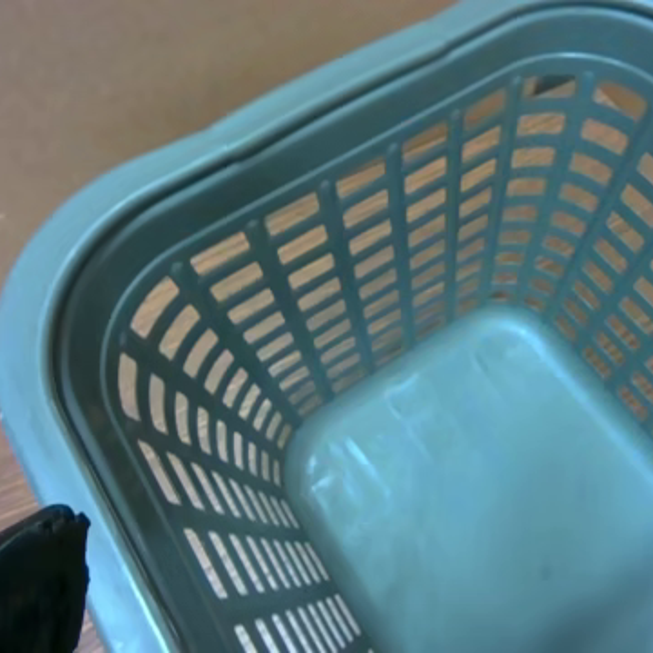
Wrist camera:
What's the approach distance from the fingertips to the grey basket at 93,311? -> 0.115 metres
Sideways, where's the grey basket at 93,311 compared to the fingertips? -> 0.106 metres to the left
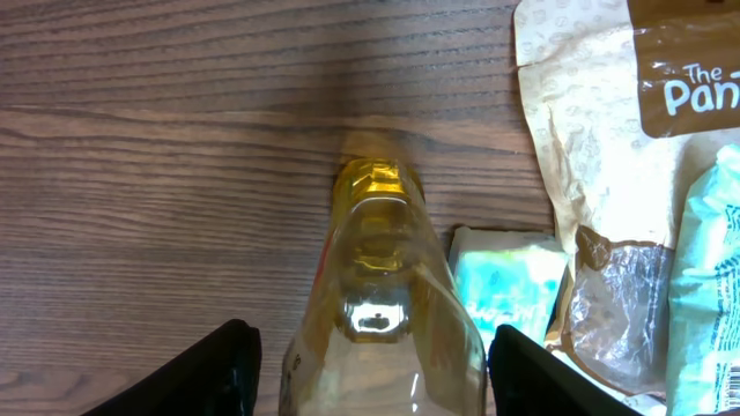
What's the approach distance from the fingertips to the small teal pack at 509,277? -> 0.072 metres
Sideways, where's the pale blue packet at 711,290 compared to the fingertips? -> 0.138 metres to the right
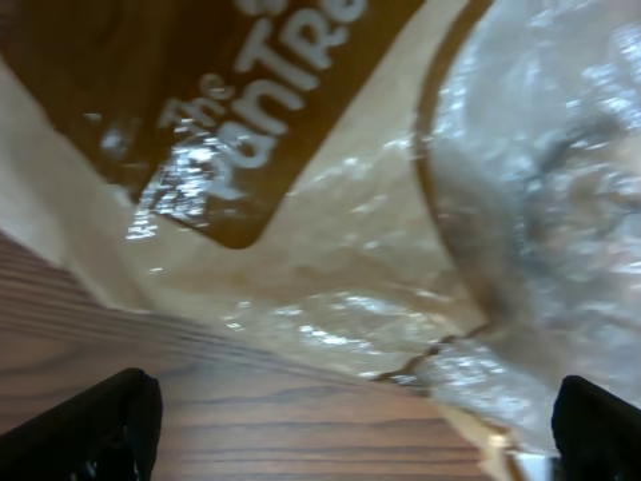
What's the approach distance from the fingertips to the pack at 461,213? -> 0.036 metres
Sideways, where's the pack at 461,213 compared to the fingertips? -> 0.029 metres to the right
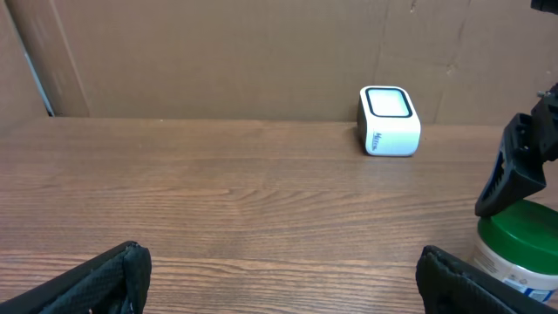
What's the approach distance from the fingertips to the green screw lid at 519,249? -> 0.088 metres
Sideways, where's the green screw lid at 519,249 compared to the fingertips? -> 0.179 metres to the right
